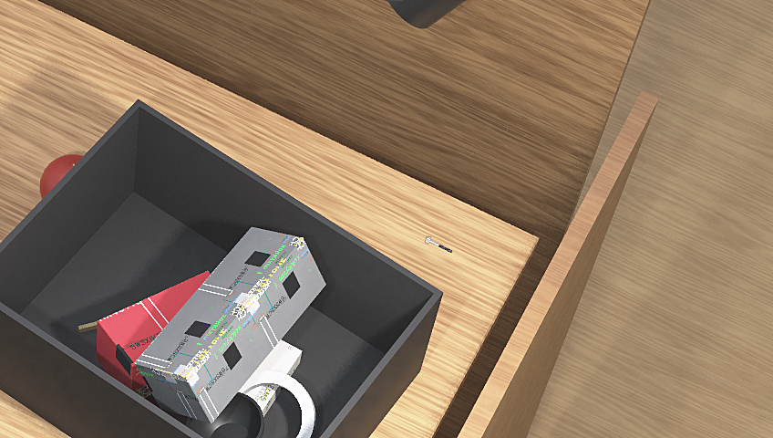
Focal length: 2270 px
Please estimate how far the box near column 231, row 324 lies from the surface at column 56, row 195. Answer in metres.
=> 0.25
The surface at column 3, row 326 from the surface at column 715, row 173, distance? Answer in metres.
=> 1.72
Estimate the camera's range to the box near column 231, row 324. Answer in metres.
=> 2.31
Estimate depth: the surface at column 715, row 173. Answer in metres.
=> 3.76
Can you tell if the surface at column 111, row 301 is more than 2 m away from the camera? (Y/N)
=> Y
Compute the depth of the surface at column 161, row 228 in camera coordinates. Answer in metres.
=> 2.59
Give the depth of the surface at column 3, row 326 relative to the camera. Answer in metres.
=> 2.33
